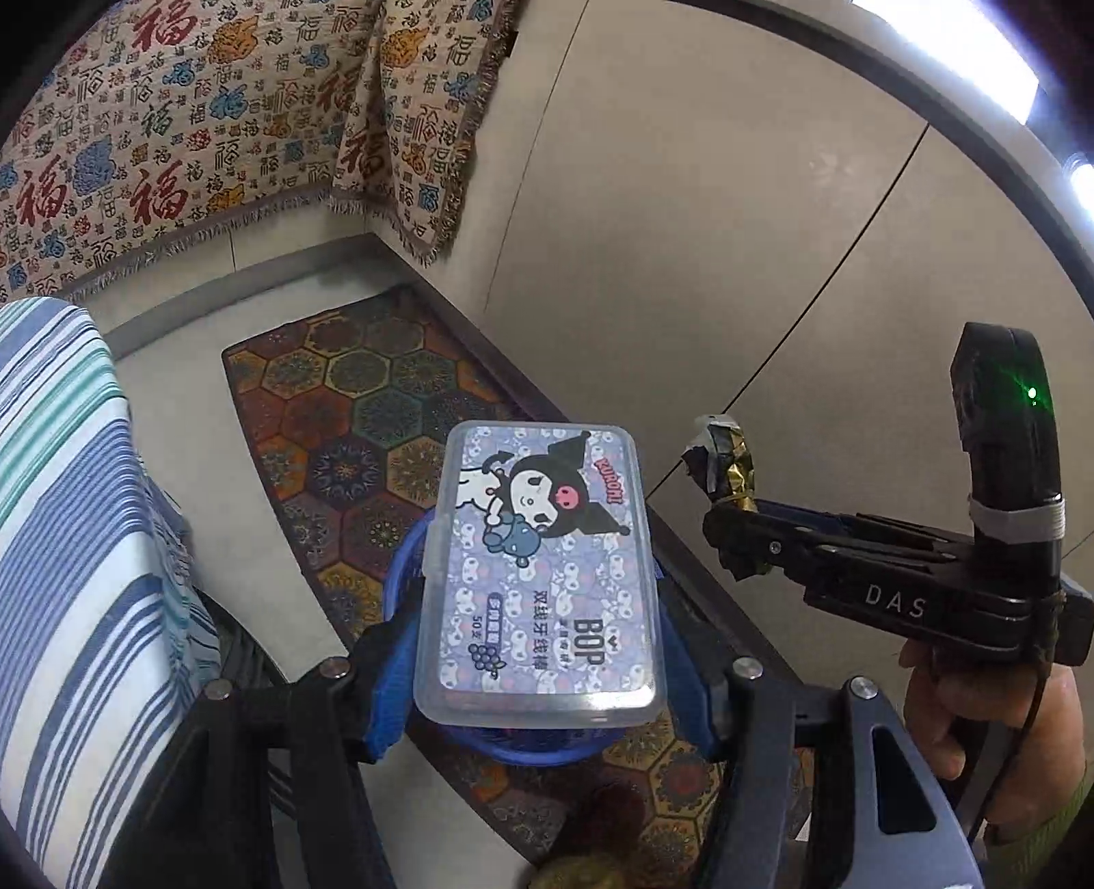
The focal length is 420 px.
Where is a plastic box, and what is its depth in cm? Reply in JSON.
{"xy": [541, 631], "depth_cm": 8.7}
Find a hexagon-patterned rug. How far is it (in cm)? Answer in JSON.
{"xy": [351, 399], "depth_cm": 70.1}
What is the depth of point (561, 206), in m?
0.48
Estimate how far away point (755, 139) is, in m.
0.27
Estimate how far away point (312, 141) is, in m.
0.54
